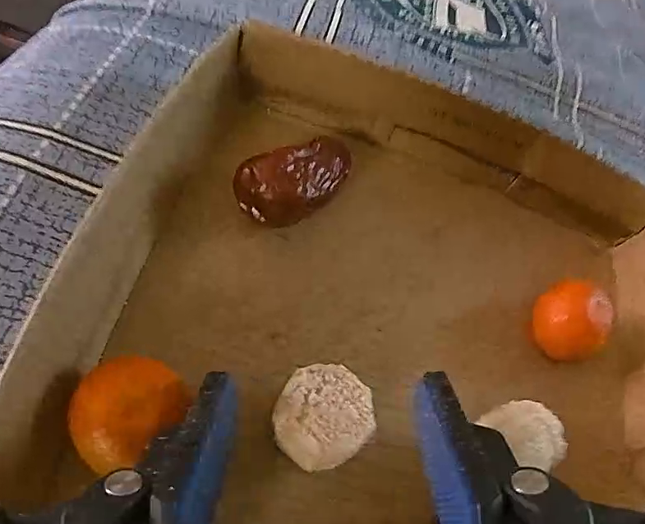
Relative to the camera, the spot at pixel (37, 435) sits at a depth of 107 mm.
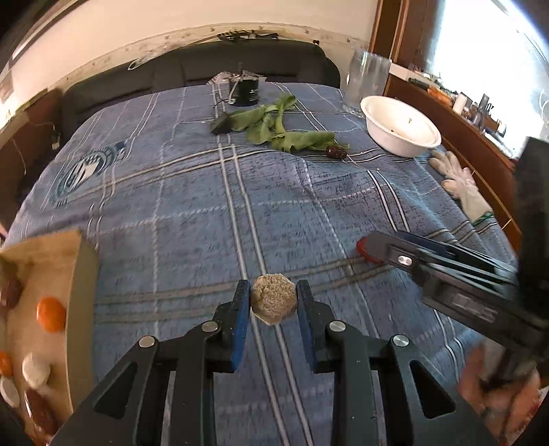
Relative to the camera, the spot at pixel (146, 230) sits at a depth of 167 mm.
